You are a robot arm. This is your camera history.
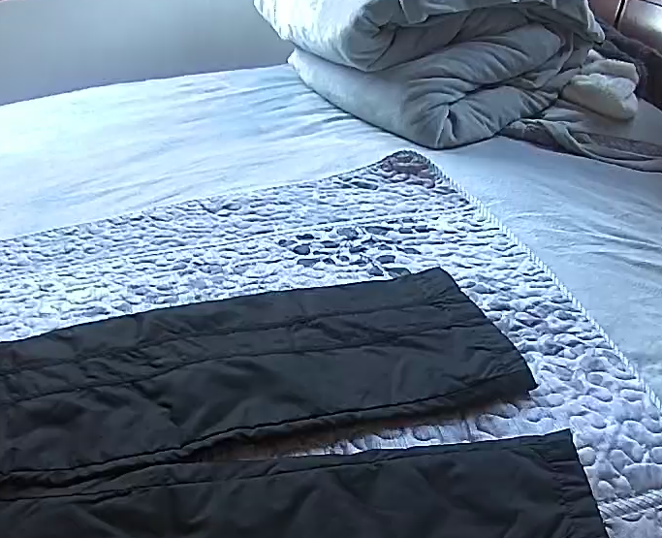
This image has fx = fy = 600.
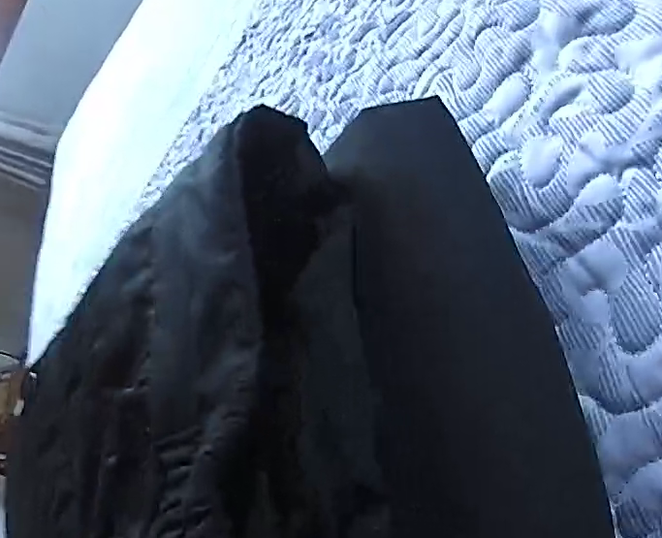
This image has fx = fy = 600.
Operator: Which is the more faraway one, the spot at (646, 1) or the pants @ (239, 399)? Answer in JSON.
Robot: {"result": "spot at (646, 1)"}
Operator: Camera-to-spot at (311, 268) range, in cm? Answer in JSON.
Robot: {"result_cm": 15.6}
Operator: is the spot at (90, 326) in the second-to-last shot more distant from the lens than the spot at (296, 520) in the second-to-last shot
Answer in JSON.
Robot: {"result": true}
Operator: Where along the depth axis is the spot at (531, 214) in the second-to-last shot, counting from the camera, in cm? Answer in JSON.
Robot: {"result_cm": 84.6}
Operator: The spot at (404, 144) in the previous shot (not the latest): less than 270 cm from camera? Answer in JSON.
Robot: {"result": true}
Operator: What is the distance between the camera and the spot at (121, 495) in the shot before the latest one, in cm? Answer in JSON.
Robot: {"result_cm": 38.7}
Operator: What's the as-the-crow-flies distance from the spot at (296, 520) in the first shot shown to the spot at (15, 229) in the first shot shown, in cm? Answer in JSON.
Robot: {"result_cm": 72.6}
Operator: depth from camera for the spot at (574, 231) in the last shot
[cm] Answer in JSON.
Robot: {"result_cm": 17.3}
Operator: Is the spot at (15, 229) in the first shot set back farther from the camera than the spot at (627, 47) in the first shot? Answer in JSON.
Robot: {"result": false}
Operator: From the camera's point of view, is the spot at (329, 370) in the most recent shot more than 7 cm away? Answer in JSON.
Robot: {"result": true}
